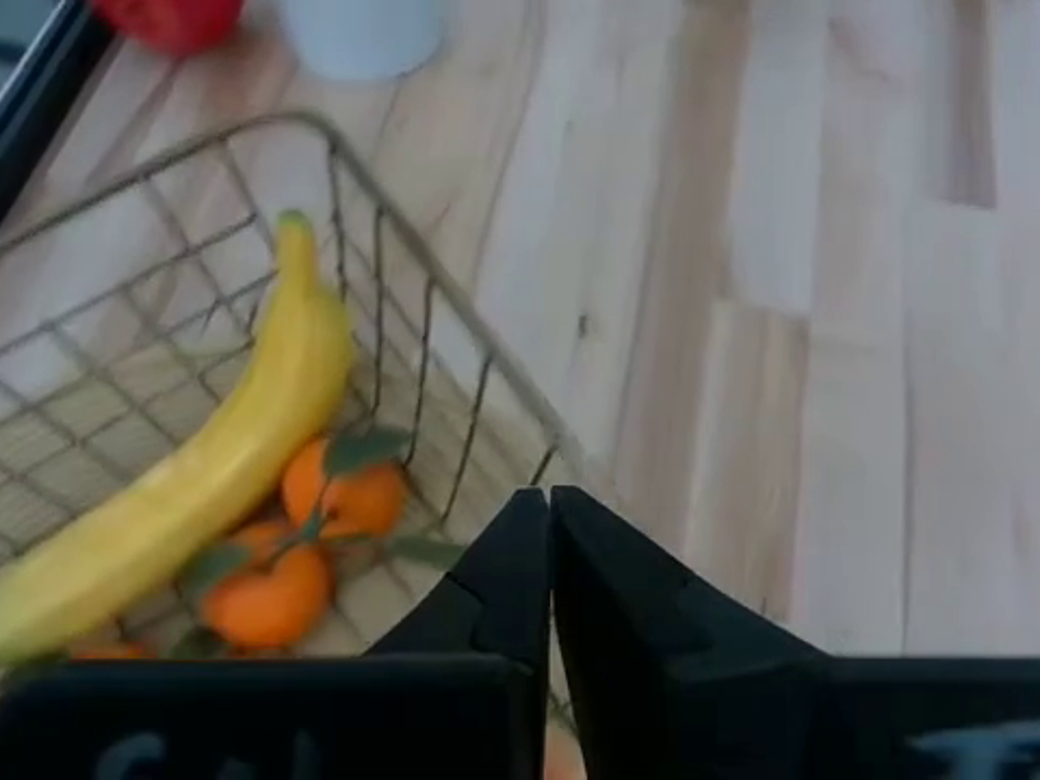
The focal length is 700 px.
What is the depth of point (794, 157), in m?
0.360
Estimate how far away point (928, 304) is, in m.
0.325
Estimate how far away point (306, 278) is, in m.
0.252
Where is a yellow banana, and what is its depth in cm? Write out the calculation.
Pixel: (193, 499)
Edges: (36, 658), (330, 288)
Size in pixels = sqrt((330 - 36)**2 + (658 - 288)**2) = 473 px
Real size ~ 16.1 cm
Distance = focal length * real size / size in pixels = 700 * 16.1 / 473 = 23.8 cm
